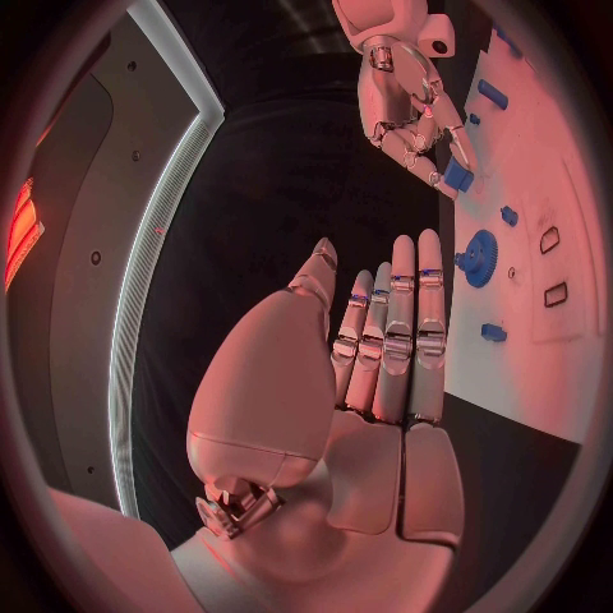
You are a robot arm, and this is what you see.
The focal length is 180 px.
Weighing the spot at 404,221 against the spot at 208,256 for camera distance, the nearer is the spot at 404,221.
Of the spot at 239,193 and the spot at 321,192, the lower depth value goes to the spot at 321,192.
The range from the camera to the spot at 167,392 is 660 mm.
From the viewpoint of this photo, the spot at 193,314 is 715 mm away.
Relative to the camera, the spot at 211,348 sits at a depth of 663 mm.
